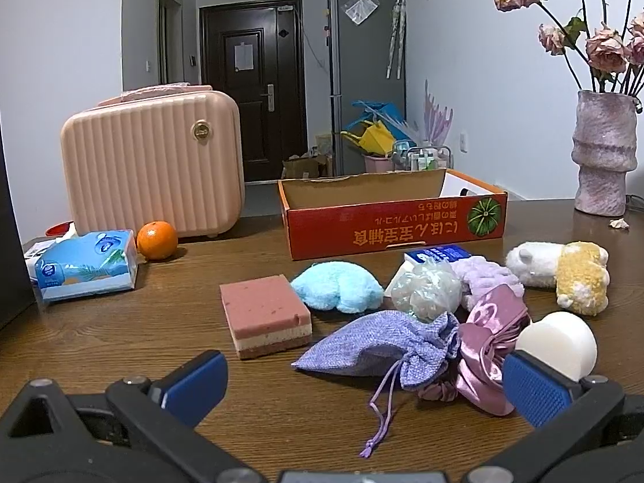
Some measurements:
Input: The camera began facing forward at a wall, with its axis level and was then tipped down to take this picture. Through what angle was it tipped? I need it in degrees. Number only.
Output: 19
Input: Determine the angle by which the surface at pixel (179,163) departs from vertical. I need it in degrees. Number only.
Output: 1
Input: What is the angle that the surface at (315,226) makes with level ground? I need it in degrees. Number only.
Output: 86
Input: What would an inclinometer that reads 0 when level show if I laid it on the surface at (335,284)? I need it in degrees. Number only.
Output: 18
